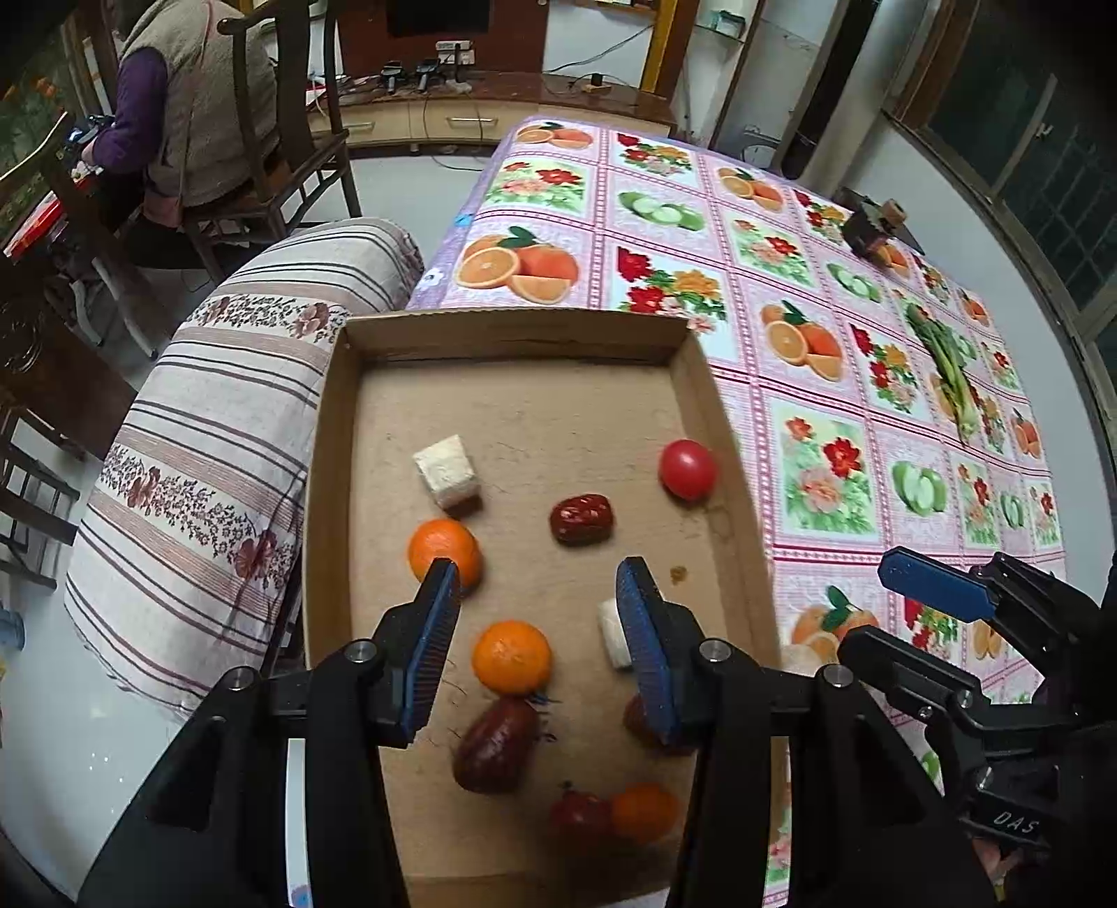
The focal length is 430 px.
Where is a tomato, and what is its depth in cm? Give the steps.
Location: (688, 471)
Opposite edges: (673, 493), (702, 445)
Apparent span = sqrt((702 - 673)^2 + (493 - 445)^2) = 56 px
Real span: about 3.0 cm
Depth = focal length * real span / apparent span = 430 * 3.0 / 56 = 23.0 cm
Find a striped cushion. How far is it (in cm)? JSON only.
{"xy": [188, 543], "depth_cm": 33.0}
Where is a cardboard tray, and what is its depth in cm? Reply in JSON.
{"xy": [560, 401], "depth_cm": 24.5}
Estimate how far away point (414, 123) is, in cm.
145.9
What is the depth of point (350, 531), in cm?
20.0
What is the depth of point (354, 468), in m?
0.213
